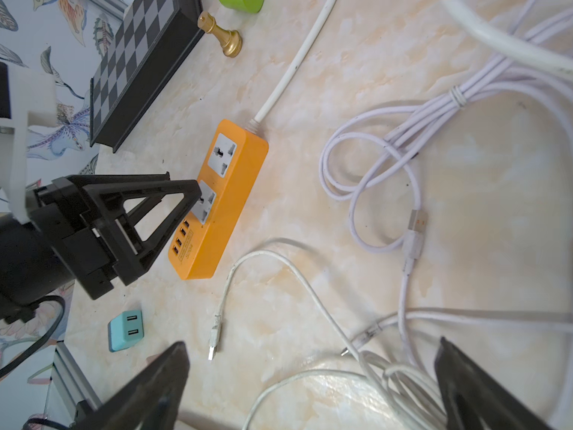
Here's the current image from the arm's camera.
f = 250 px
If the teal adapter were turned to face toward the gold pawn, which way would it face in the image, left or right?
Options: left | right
right
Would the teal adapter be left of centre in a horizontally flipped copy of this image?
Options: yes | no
no
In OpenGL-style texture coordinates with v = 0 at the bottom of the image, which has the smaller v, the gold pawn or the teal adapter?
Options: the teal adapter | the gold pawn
the teal adapter
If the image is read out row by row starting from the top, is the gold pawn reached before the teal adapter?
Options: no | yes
yes
